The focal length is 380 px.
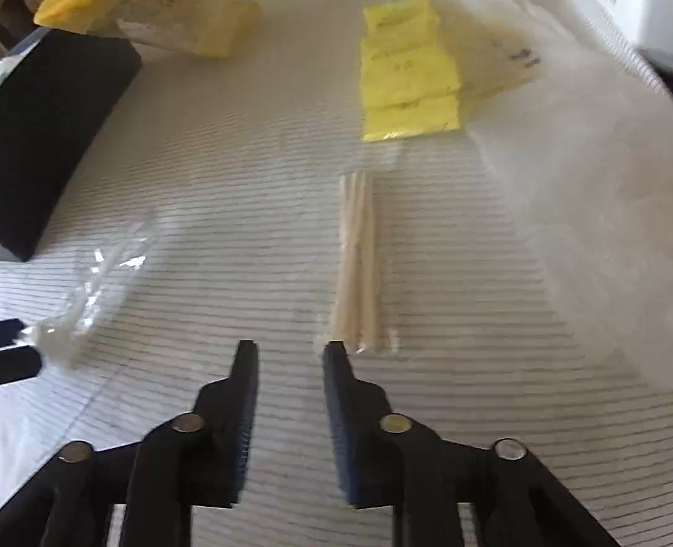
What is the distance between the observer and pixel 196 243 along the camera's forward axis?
0.22 metres

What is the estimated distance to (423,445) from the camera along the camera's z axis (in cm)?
7.3

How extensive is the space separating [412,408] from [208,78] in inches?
12.51

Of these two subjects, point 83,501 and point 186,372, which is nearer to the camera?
point 83,501

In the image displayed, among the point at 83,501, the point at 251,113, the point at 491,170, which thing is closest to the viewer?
the point at 83,501

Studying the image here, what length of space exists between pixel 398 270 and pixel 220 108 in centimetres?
20.2

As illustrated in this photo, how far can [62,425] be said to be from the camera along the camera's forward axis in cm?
17.8

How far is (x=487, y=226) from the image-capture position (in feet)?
0.58

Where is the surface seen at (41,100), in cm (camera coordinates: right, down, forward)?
(-25.7, -15.2, 23.4)

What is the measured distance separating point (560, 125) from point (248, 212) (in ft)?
0.66

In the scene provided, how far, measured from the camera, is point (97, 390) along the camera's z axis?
0.606ft

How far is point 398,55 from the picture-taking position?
0.21 meters

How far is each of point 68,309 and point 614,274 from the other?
1.084ft

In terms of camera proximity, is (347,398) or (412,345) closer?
(347,398)

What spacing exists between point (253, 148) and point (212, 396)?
7.61 inches

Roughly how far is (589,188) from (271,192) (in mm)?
184

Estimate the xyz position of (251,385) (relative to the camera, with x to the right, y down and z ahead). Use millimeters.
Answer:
(-22, 31, 98)

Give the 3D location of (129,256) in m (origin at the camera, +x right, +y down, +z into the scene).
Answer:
(-0.136, -0.010, 0.225)

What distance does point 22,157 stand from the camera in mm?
227

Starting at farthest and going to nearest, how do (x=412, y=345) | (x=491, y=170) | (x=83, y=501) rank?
(x=491, y=170) → (x=412, y=345) → (x=83, y=501)

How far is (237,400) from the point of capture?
8.8 centimetres

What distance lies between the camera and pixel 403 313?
0.553ft

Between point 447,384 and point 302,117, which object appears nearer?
point 447,384
